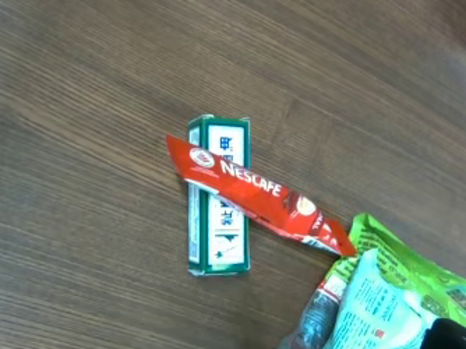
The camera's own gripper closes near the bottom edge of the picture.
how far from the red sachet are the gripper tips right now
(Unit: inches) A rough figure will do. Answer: about 8 inches
